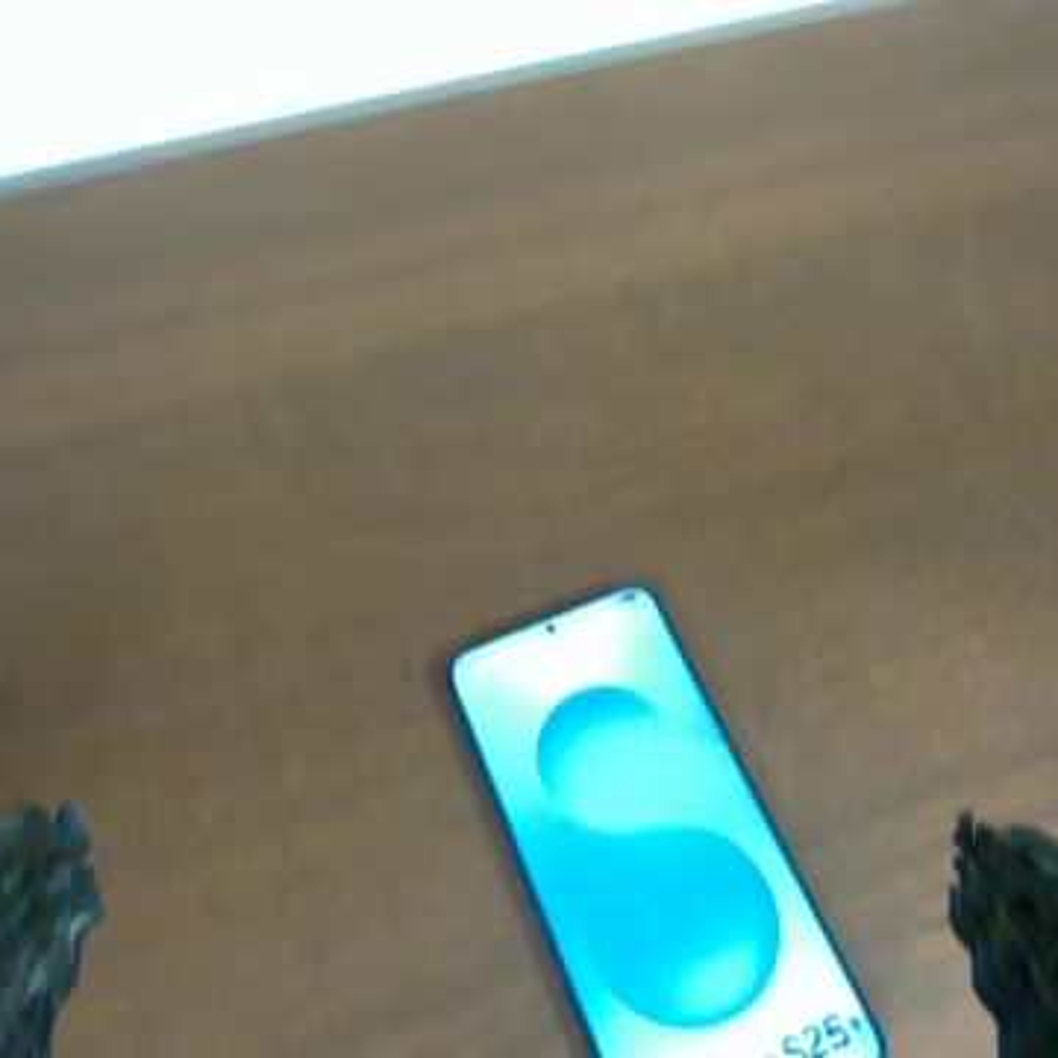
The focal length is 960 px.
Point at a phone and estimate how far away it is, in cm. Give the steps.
Position in the image: (695, 944)
Edges: (542, 914), (763, 810)
Size in the image = √((763 - 542)² + (914 - 810)²) = 244 px
Physical size ≈ 7.3 cm
Depth = focal length × physical size / size in the image = 960 × 7.3 / 244 = 28.7 cm
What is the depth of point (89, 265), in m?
0.407
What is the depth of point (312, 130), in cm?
44.5
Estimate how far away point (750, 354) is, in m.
0.384
